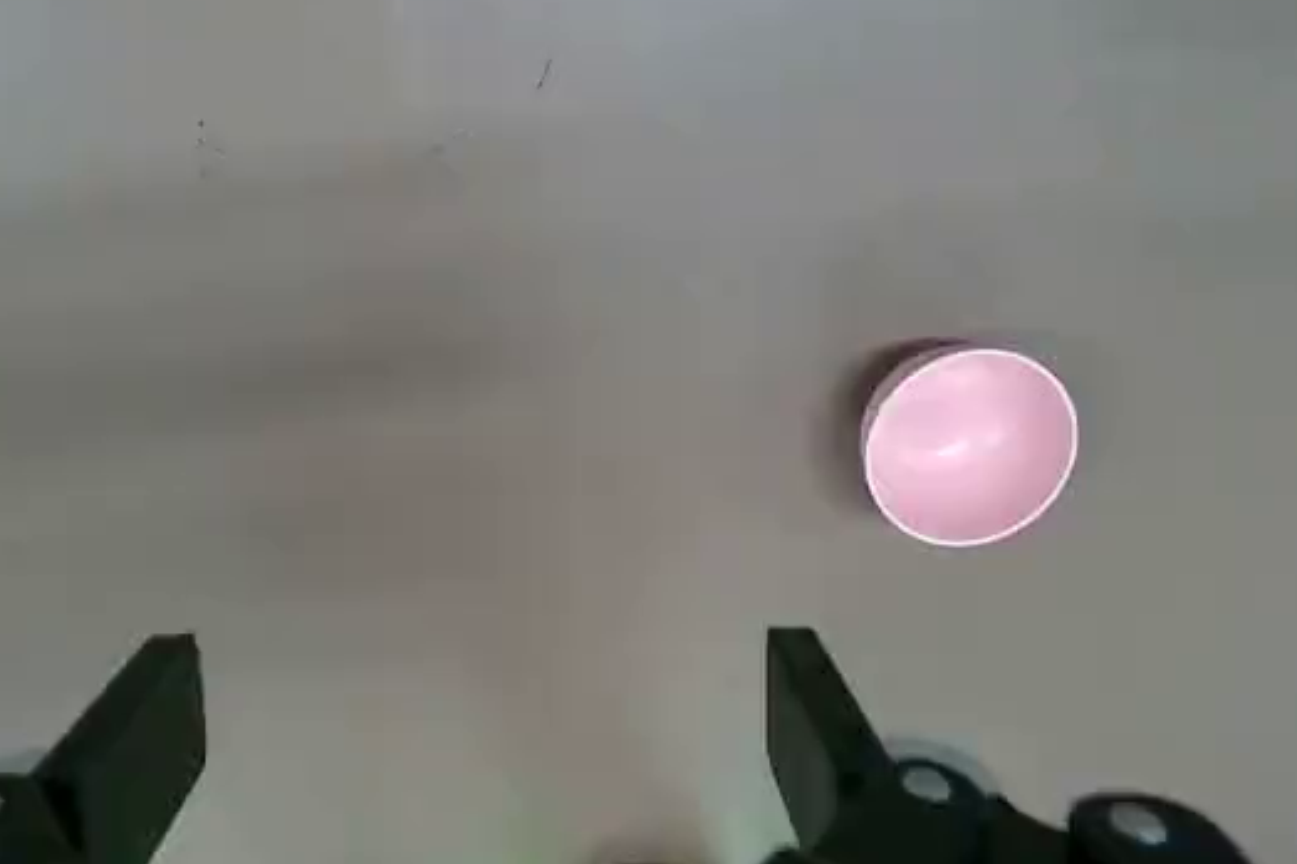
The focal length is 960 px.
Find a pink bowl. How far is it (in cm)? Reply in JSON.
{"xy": [969, 432], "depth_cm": 54.5}
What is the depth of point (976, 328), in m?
0.551
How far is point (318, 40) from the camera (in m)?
0.514
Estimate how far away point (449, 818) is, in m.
0.647
